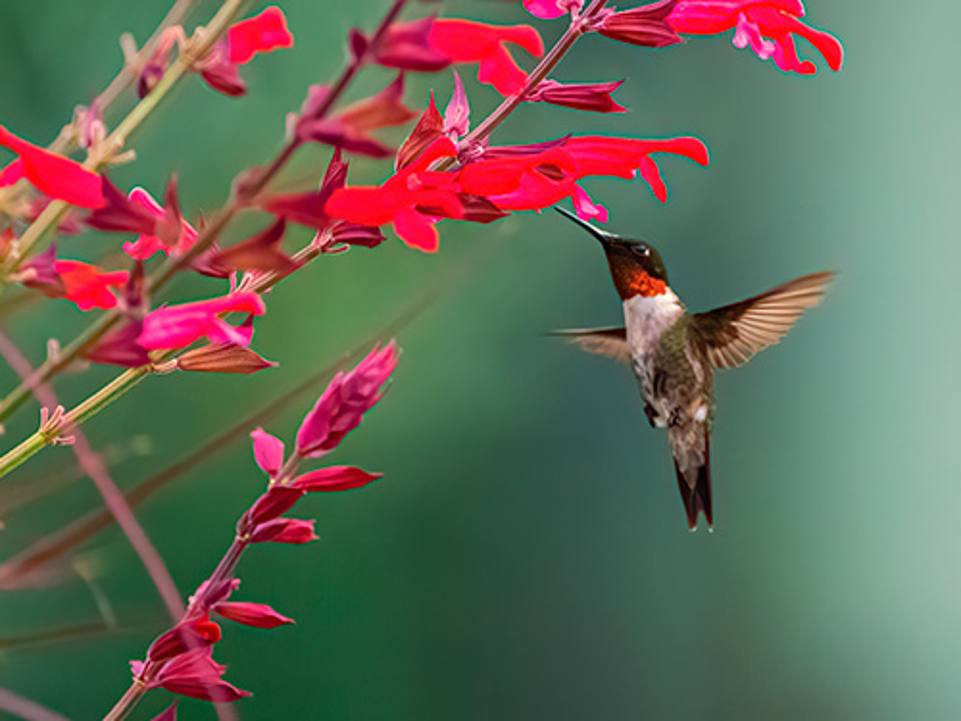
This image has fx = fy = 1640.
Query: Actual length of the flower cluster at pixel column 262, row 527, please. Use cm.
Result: 9.8 cm
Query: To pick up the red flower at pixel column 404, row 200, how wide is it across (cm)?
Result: 1.9 cm
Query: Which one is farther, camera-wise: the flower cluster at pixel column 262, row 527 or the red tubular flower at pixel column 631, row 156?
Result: the red tubular flower
